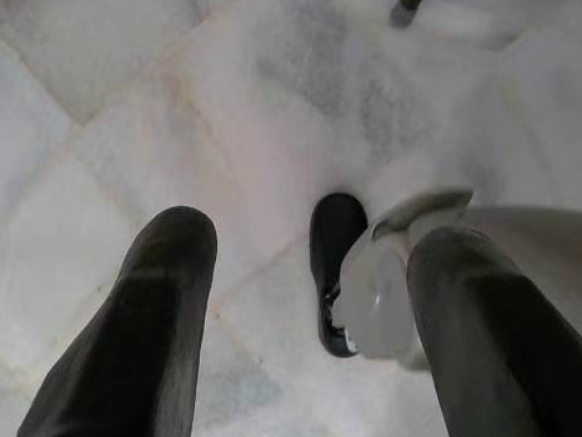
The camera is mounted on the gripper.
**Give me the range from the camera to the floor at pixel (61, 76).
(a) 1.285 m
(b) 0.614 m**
(b)

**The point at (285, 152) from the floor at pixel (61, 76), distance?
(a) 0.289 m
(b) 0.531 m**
(a)

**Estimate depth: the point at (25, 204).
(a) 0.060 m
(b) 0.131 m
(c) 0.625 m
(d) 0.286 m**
(c)

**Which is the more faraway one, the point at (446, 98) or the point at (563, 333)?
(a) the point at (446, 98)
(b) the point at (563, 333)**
(a)

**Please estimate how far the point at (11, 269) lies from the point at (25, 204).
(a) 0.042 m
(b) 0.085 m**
(b)

